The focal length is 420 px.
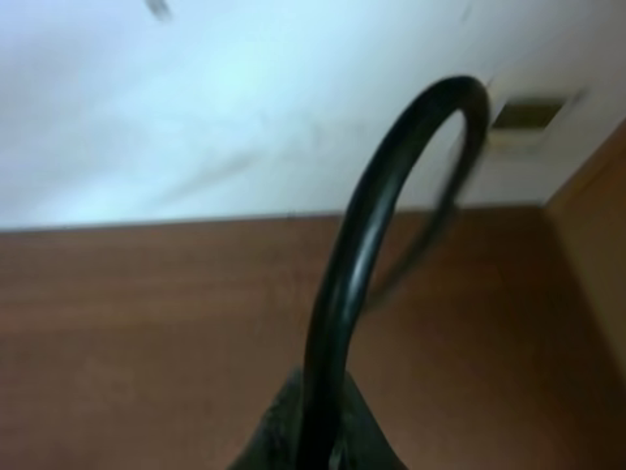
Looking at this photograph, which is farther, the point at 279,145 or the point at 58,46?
the point at 279,145

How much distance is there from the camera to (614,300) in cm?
62.3

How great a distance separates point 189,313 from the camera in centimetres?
61.3

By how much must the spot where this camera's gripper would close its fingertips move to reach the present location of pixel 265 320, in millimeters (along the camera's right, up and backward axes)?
(-71, -90, -526)

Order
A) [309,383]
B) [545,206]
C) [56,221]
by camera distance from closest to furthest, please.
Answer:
[309,383] → [56,221] → [545,206]

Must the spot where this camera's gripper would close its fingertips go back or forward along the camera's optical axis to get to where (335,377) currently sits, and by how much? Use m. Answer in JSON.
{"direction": "back", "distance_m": 0.023}

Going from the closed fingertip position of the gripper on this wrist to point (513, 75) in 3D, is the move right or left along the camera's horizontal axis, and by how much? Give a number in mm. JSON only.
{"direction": "right", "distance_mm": 237}

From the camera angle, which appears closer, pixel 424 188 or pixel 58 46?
pixel 58 46

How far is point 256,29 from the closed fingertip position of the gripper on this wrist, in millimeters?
399

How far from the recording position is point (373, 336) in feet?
2.056

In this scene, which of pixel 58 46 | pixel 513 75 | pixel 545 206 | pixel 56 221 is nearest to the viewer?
pixel 58 46

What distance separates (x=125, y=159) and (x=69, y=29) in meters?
0.174

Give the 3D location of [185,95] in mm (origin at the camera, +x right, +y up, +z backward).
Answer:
(-139, 152, -467)

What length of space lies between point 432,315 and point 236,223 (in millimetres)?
348

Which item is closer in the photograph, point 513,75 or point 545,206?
point 513,75

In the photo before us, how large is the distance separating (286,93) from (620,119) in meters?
0.473

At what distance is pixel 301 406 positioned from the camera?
73mm

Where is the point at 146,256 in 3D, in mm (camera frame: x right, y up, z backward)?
(-255, -33, -657)

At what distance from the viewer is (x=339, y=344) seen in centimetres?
7.1

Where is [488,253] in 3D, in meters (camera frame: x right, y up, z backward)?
(0.310, -0.033, -0.737)

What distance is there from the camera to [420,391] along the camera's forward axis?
1.929 ft

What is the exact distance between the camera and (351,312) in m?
0.070

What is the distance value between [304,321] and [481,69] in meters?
0.408

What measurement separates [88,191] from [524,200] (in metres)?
0.686

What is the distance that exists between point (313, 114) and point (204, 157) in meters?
0.153

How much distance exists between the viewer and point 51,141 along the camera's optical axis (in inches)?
19.57

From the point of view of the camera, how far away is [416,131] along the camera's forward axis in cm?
7.4
